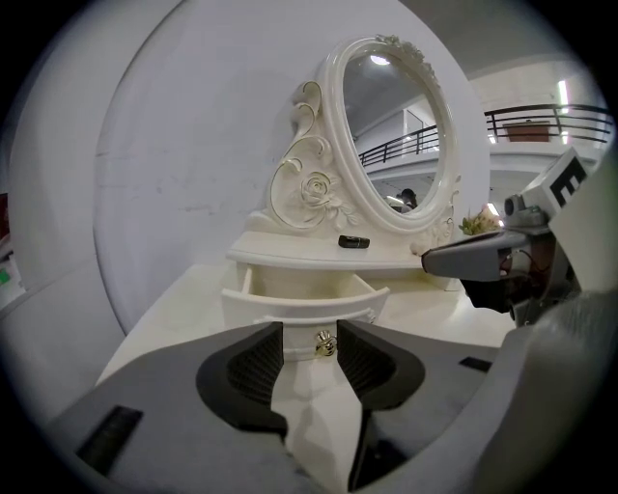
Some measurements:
How far away does point x=228, y=222 sit from the point where this was shot in inches? Format: JSON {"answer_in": 11.0}
Roughly how far is point x=429, y=300 from point x=354, y=232 in the actual scene in inches? Format: JSON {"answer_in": 10.5}
Checking: how far is the drawer from my camera right now in inches? Format: JSON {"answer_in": 3.9}
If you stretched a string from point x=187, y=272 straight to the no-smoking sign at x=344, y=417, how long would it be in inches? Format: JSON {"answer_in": null}
